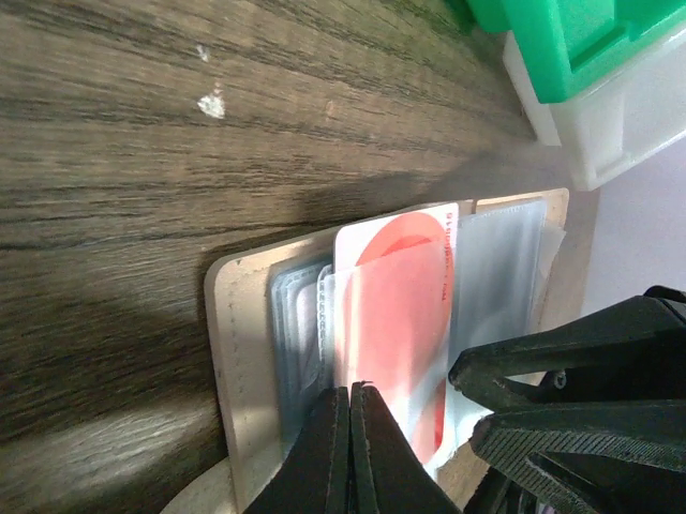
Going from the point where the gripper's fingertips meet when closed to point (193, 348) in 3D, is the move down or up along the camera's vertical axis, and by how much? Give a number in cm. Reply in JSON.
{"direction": "up", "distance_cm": 1.9}

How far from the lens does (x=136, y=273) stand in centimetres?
6.4

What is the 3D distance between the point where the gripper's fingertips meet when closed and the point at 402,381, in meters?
0.028

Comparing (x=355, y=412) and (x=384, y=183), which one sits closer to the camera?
(x=355, y=412)

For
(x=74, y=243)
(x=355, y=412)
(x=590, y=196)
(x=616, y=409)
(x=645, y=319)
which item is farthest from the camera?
(x=590, y=196)

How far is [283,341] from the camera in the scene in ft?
0.284

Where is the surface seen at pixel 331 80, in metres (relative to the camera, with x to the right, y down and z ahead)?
(-0.004, -0.040, 0.094)

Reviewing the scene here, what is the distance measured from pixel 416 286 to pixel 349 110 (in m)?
0.049

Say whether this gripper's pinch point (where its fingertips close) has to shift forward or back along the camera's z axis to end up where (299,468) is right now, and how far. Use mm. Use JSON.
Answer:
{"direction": "back", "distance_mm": 37}

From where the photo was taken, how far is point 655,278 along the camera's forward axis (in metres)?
0.585

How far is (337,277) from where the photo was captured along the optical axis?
0.091 m

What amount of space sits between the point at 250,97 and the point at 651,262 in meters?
0.676

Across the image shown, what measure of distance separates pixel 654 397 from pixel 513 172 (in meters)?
0.122

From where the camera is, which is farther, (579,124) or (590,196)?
(590,196)

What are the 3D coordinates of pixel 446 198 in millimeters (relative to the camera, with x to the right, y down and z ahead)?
(36, -23, 155)

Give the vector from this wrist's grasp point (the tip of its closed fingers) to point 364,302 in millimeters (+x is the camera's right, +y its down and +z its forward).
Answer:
(4, -25, 4)

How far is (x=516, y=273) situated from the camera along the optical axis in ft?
0.585

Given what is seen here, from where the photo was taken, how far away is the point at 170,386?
72 millimetres

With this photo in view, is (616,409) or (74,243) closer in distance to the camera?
(74,243)

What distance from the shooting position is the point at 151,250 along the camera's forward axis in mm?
66

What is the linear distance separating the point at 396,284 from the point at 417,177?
0.141 ft

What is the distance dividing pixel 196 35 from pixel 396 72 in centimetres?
6.3

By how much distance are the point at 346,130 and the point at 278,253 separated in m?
0.037

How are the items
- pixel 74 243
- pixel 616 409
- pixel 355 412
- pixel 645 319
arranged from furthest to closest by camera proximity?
pixel 645 319 > pixel 616 409 > pixel 355 412 > pixel 74 243

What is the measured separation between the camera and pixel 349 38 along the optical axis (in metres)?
0.097

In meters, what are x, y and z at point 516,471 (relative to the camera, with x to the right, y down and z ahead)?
(0.049, 0.062, 0.122)

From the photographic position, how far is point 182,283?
7.1cm
